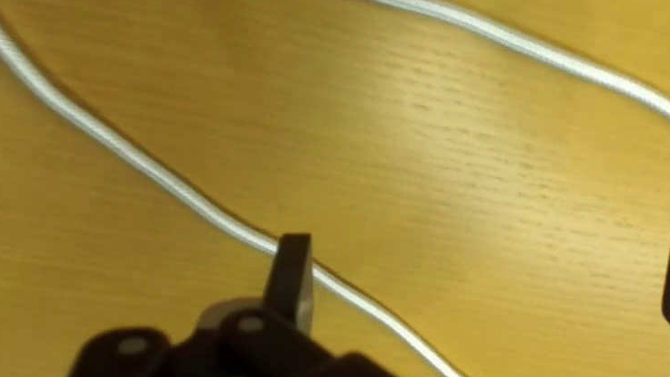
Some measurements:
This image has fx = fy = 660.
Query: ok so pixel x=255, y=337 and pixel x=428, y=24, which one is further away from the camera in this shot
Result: pixel x=428, y=24
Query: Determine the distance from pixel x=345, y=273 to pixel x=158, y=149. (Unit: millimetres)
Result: 92 mm
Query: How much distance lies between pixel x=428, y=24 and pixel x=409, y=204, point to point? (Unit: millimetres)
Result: 74 mm
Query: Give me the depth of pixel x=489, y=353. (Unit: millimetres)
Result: 310 mm
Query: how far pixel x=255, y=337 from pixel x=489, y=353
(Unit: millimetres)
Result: 221 mm
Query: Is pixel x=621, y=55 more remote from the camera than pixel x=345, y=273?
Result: no
